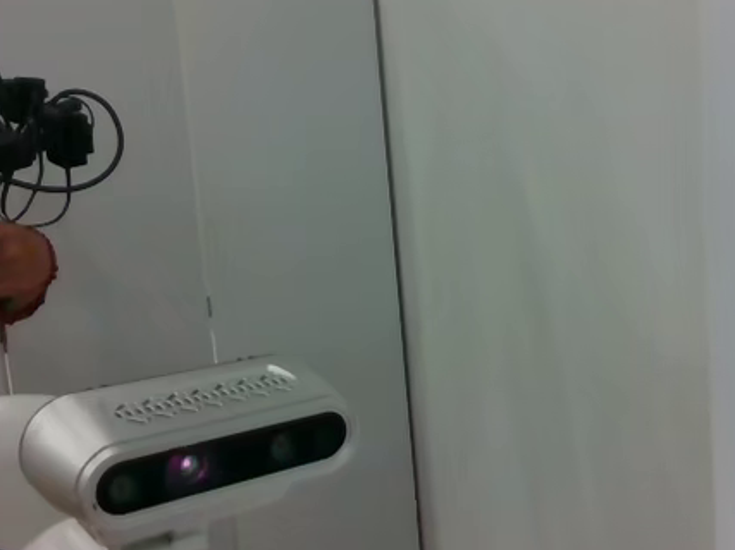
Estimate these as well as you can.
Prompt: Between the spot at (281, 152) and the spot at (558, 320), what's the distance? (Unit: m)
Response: The Euclidean distance from the spot at (281, 152) to the spot at (558, 320) measures 0.8 m.

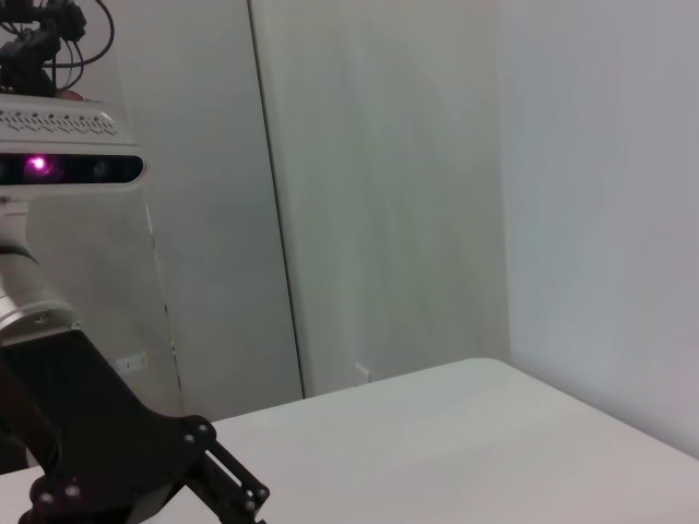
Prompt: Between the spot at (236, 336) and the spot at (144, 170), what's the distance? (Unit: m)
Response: The Euclidean distance from the spot at (236, 336) to the spot at (144, 170) measures 1.8 m.

